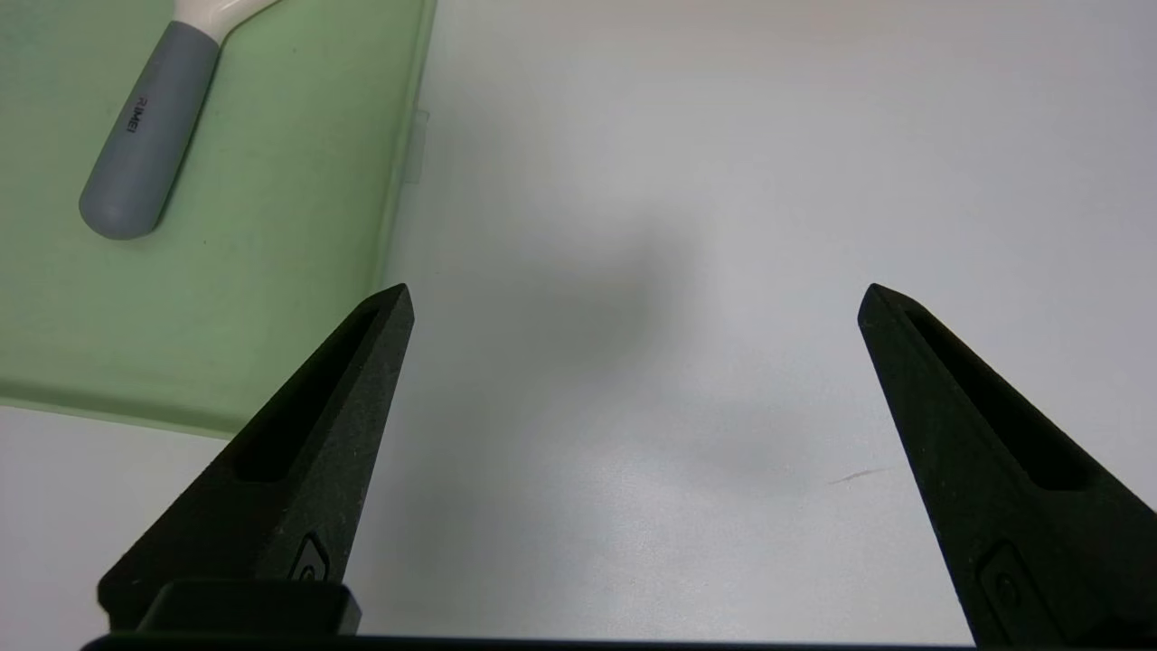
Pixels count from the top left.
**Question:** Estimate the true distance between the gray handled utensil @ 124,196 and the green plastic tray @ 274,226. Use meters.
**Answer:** 0.049 m

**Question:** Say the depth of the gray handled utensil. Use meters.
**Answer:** 0.211 m

